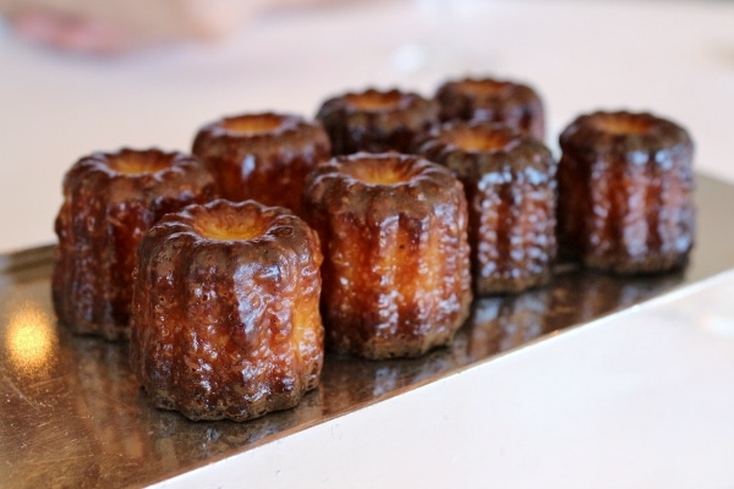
**In this picture, how far from the camera is the canelé pastry at (x=228, y=312)? Reply in plain English.**
Relative to the camera, the canelé pastry at (x=228, y=312) sits at a depth of 16.1 inches.

**Of pixel (x=361, y=400) and pixel (x=658, y=137), which lies nearer to the camera? Reply in plain English.**
For pixel (x=361, y=400) versus pixel (x=658, y=137), closer to the camera is pixel (x=361, y=400).

**What's the distance to pixel (x=445, y=223) from the camera position? Reply in plain English.**
From the viewpoint of this photo, pixel (x=445, y=223) is 17.7 inches away.

**distance the canelé pastry at (x=228, y=312) and pixel (x=201, y=267)
Reply in plain English.**
The distance from the canelé pastry at (x=228, y=312) to pixel (x=201, y=267) is 0.5 inches.

**Distance of pixel (x=201, y=267) from the lens? Reply in plain English.**
The scene depth at pixel (x=201, y=267) is 16.1 inches.

